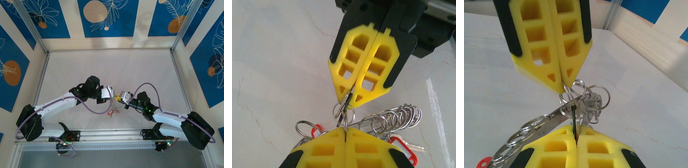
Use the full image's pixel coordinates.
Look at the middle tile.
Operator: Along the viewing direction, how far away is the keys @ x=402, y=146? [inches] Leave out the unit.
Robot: 8.4
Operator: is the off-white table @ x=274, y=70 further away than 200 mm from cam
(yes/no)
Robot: yes
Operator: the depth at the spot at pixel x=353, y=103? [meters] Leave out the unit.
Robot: 0.108
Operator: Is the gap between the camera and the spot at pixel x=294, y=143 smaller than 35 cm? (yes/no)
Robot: yes
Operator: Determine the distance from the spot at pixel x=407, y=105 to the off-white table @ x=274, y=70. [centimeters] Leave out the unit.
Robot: 30.6
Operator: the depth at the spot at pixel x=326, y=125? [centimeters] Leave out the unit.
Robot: 25.4
